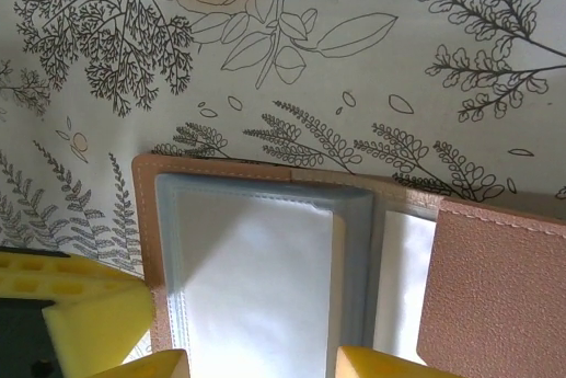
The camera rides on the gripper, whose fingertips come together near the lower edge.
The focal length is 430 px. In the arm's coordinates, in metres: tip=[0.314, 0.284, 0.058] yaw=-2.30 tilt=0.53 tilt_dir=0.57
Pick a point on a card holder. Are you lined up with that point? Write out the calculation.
Card holder: at (233, 261)
Where the gripper would land: (315, 304)
Offset right in the image ≈ -0.026 m
Offset up in the image ≈ 0.008 m
Image right, in the arm's axes = (cos(yaw), sin(yaw)) = (cos(-2.30), sin(-2.30)) = (-0.666, -0.746)
Image up, in the arm's axes = (-sin(yaw), cos(yaw)) = (0.746, -0.666)
Move = offset right × image right + offset up × image up = -0.026 × (-0.666, -0.746) + 0.008 × (0.746, -0.666) = (0.023, 0.014) m
Target = tip + move = (0.314, 0.284) + (0.023, 0.014) = (0.337, 0.298) m
Length of the move = √(0.023² + 0.014²) = 0.027 m
Lined up (within 0.02 m)? 0.027 ≥ 0.02, so no
